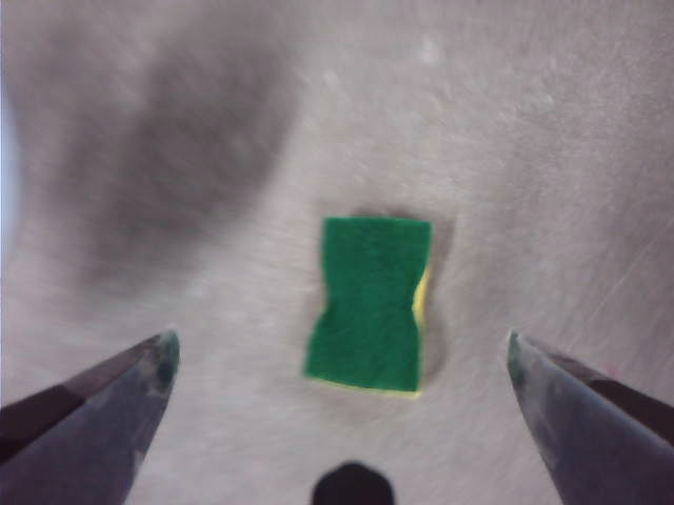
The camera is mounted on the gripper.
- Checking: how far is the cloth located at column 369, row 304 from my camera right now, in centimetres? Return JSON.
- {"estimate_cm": 27.3}
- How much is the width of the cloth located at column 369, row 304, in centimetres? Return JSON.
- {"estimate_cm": 6.0}
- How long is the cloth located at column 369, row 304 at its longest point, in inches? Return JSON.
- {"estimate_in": 3.9}
